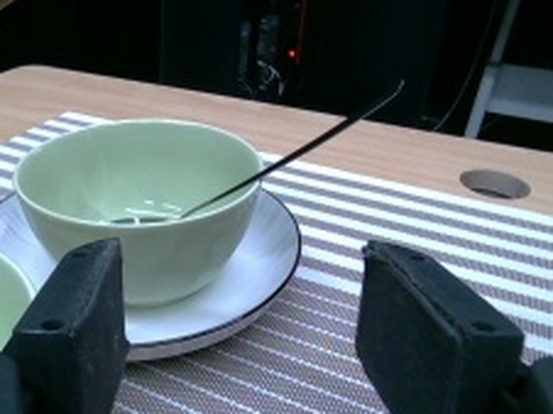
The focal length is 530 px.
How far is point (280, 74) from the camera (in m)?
1.869
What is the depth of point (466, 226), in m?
0.352
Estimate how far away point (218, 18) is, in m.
1.473
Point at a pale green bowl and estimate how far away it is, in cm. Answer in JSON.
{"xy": [123, 170], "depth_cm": 31.6}
